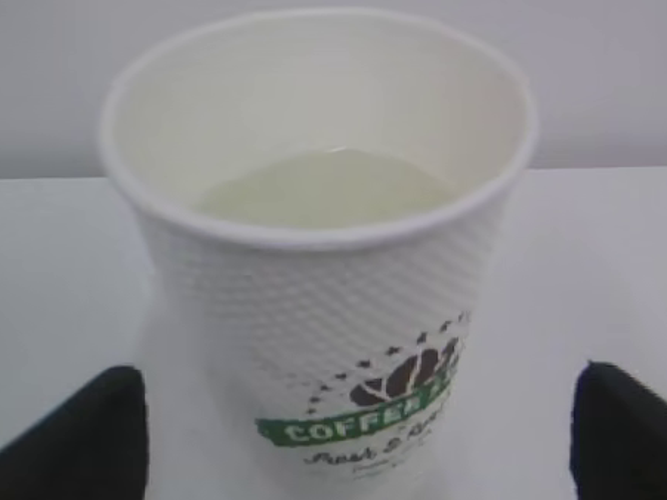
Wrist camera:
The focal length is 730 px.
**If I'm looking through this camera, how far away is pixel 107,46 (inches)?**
11.7 inches

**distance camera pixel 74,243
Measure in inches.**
11.3 inches

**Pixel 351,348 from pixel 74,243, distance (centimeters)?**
19.6 centimeters

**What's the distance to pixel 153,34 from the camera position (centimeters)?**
29.6 centimeters

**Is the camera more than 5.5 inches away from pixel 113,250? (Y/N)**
Y

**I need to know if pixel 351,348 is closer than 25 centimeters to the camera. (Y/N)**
Y

